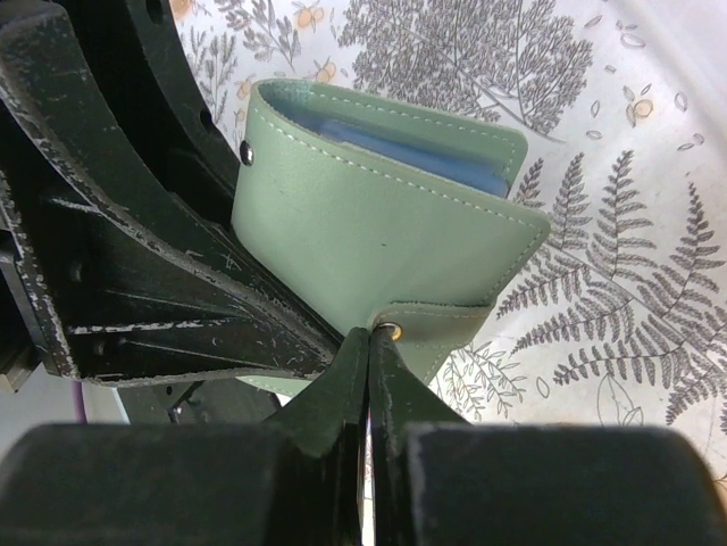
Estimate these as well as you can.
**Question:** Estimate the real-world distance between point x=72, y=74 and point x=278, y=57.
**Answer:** 25.0 cm

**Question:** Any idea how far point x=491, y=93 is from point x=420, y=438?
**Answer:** 24.3 cm

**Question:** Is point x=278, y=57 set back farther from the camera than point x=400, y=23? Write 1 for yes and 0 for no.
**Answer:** 1

